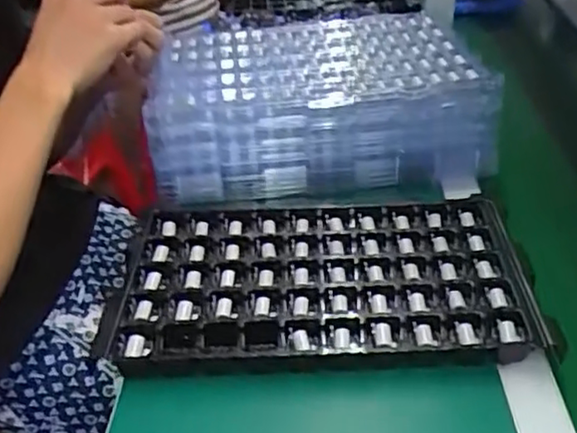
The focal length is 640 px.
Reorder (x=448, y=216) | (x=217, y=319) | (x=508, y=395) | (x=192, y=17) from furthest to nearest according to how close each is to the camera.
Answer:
(x=192, y=17), (x=448, y=216), (x=217, y=319), (x=508, y=395)

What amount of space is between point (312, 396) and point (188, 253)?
0.183m

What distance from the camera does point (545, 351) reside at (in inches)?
18.86

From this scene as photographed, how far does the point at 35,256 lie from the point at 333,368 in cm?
44.5

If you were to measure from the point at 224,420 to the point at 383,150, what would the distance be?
1.059ft

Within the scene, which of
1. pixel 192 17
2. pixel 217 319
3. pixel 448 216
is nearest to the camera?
pixel 217 319

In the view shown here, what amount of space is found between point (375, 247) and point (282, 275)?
91 millimetres

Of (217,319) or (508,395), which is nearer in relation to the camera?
(508,395)

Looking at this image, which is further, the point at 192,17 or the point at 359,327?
the point at 192,17

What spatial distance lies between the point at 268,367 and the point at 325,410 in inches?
2.12

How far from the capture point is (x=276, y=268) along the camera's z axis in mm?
585

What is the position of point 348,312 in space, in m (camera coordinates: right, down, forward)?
(0.050, 0.080, 0.534)

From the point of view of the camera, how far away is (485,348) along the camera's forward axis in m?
0.488

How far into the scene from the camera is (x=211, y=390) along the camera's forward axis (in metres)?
0.499

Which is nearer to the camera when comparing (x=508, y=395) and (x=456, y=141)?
(x=508, y=395)

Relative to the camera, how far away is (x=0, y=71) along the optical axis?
73.4cm

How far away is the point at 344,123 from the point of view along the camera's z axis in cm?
64.8

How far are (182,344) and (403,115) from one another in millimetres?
311

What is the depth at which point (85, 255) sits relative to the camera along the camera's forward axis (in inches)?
32.34

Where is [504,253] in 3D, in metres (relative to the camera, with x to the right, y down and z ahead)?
(0.192, 0.033, 0.561)

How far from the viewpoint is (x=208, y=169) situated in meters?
0.667

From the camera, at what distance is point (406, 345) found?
0.502 metres

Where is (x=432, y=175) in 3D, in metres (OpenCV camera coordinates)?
(0.153, -0.043, 0.677)
